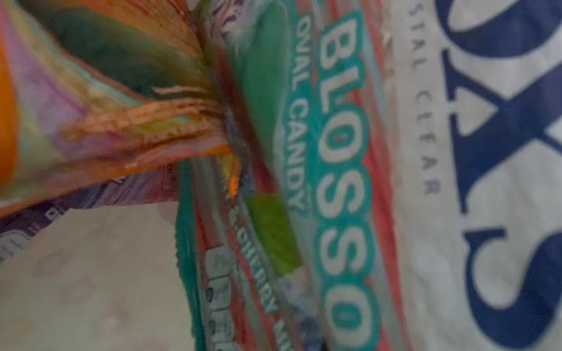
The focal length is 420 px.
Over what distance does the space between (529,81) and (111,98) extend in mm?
84

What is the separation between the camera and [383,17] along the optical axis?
66 millimetres

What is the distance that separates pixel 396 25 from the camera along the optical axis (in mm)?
64

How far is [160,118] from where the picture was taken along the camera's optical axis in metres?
0.10

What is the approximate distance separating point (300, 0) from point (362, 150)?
1.37 inches

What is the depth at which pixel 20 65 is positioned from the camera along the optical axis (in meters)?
0.09

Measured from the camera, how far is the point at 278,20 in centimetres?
9.1

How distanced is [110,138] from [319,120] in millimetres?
48

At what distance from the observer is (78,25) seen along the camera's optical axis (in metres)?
0.10

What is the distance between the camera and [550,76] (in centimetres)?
5.0

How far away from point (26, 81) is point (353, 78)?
6.4 centimetres

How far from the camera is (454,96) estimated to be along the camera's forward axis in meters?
0.06

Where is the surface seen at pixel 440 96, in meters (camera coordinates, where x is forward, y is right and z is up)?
(0.060, 0.024, 0.011)

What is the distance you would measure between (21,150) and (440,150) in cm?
8.0

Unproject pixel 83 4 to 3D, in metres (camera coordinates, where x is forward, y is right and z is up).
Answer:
(0.099, -0.042, 0.036)

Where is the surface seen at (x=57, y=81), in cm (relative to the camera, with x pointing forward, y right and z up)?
(9.4, -4.4, 1.9)

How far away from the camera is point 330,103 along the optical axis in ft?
0.25
